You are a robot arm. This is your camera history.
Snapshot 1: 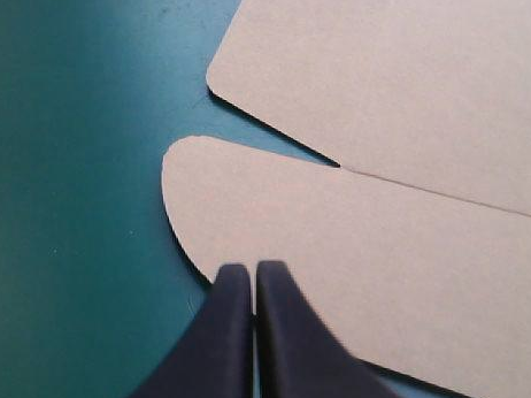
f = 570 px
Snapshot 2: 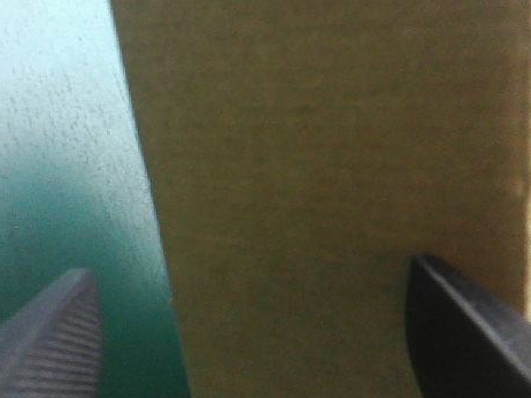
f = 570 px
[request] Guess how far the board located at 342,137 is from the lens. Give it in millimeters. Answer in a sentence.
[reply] The camera is 119 mm from the board located at 342,137.
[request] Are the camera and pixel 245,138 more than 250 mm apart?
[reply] No.
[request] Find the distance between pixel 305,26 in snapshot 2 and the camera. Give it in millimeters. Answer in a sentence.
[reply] The camera is 113 mm from pixel 305,26 in snapshot 2.
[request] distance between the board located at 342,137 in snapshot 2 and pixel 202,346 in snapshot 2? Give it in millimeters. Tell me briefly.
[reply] Straight line: 73 mm.
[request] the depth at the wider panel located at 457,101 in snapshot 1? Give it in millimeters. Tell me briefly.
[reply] About 341 mm.
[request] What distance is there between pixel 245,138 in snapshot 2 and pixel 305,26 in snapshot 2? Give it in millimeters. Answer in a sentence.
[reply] I get 29 mm.
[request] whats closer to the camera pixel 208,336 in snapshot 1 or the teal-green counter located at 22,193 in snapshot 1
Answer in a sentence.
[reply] Pretty sure it's pixel 208,336 in snapshot 1.
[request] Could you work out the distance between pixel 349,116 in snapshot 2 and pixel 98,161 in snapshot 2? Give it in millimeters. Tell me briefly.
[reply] About 349 mm, straight-line.
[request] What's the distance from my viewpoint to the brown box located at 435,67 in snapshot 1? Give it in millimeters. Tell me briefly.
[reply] Estimated at 356 mm.
